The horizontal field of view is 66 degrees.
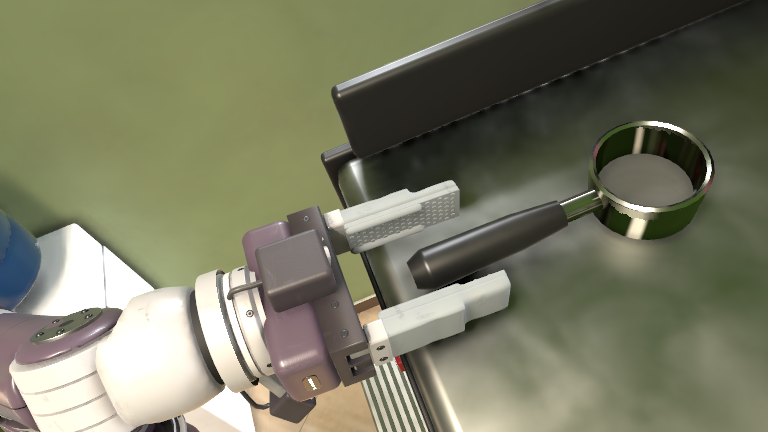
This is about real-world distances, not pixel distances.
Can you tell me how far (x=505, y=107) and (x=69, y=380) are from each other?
33.7 cm

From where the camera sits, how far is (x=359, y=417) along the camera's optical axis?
82.53 inches

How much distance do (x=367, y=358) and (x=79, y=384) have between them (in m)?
0.146

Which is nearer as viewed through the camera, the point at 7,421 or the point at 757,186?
the point at 757,186

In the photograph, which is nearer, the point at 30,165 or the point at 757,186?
the point at 757,186

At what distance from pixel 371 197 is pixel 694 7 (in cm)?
28.0

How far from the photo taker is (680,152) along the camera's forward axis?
371mm

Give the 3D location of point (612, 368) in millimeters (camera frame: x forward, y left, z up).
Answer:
(326, -127, -85)

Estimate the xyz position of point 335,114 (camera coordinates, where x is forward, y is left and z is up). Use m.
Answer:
(1.505, 0.124, 0.260)

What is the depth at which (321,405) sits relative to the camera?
2149 millimetres

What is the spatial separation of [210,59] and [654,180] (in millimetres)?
1091

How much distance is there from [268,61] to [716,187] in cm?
110.6

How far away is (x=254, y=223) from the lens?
1722 millimetres

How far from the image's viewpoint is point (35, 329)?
0.333 metres

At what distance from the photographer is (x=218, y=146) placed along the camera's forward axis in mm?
1457

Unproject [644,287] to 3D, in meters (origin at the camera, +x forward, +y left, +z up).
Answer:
(0.348, -0.154, -0.042)

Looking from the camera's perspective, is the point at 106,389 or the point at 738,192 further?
the point at 738,192

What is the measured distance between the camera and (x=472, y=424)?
0.325m

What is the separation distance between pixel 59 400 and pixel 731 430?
339 mm

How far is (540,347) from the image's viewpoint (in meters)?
0.341

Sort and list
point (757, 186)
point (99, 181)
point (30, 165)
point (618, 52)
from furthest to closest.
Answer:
1. point (99, 181)
2. point (30, 165)
3. point (618, 52)
4. point (757, 186)

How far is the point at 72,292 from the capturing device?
4.394 feet

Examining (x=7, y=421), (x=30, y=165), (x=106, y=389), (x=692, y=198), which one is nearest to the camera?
(x=106, y=389)
